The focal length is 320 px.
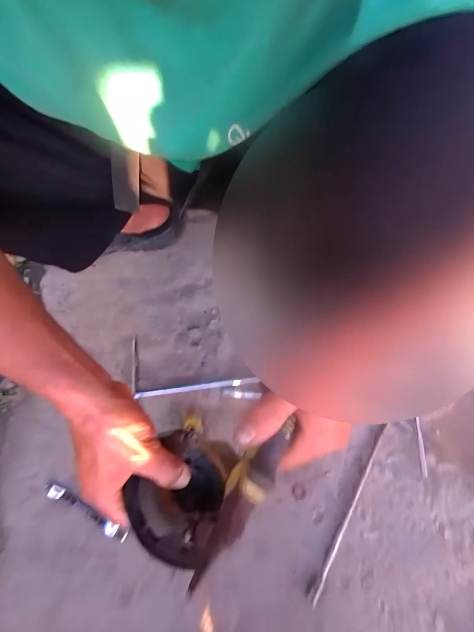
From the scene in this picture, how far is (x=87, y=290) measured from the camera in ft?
1.963

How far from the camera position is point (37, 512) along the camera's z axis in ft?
1.497

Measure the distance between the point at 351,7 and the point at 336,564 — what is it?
547 millimetres

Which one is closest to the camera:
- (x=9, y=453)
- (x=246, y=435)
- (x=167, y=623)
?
(x=246, y=435)

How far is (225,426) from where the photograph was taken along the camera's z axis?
20.07 inches

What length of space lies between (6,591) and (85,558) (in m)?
0.109

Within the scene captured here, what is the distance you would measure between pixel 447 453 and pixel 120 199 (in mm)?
577

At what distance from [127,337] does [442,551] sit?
555 millimetres

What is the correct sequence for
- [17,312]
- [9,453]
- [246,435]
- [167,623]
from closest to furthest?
[246,435] < [17,312] < [167,623] < [9,453]

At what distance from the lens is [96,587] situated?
0.420m

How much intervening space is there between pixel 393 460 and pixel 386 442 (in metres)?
0.025

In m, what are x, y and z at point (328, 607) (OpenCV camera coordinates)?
(0.115, 0.366, 0.399)

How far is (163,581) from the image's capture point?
16.46 inches

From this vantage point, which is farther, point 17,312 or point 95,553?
point 95,553

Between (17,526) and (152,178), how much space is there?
516 mm

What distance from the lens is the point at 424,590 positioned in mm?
401

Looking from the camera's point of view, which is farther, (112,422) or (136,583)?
(136,583)

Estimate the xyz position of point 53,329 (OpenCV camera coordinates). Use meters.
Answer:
(-0.163, 0.012, 0.282)

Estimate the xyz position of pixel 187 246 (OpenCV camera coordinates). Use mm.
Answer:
(-98, -136, 626)

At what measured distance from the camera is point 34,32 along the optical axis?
0.648ft

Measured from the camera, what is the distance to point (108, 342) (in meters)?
0.554

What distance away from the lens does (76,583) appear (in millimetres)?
420

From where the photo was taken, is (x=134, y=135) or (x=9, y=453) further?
(x=9, y=453)
